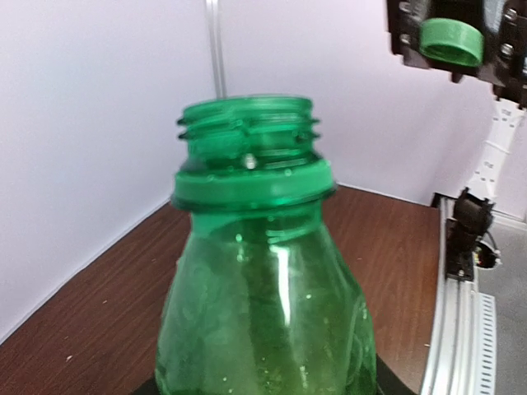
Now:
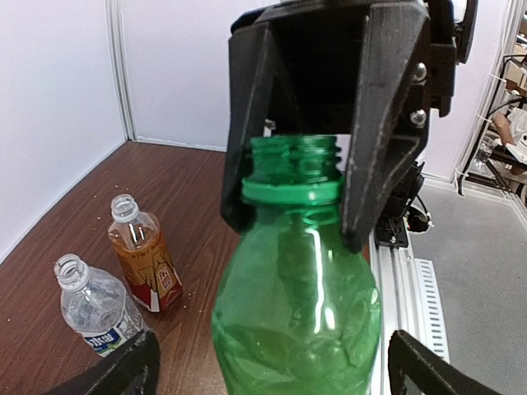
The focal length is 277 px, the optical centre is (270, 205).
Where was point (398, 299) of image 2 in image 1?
[458, 328]
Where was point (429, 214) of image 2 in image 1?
[498, 251]
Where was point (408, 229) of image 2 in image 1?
[477, 264]
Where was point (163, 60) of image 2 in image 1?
[261, 91]
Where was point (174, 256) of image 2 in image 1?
hidden
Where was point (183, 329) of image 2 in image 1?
hidden
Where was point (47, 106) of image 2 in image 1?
[154, 124]
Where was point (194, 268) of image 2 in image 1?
hidden
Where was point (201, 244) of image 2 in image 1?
hidden
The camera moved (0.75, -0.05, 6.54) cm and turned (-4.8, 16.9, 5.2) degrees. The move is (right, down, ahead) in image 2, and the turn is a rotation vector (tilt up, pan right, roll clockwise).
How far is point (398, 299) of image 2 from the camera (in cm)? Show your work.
Same point in image 1: (458, 328)
Lens distortion: too large to triangulate
Estimated depth: about 39.9 cm
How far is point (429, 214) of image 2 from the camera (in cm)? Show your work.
Same point in image 1: (498, 251)
Lens distortion: too large to triangulate
Estimated depth: about 55.7 cm
